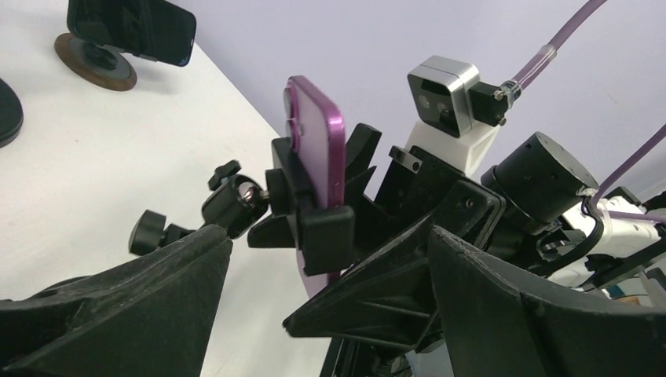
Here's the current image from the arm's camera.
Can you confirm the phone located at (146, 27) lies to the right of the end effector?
Nope.
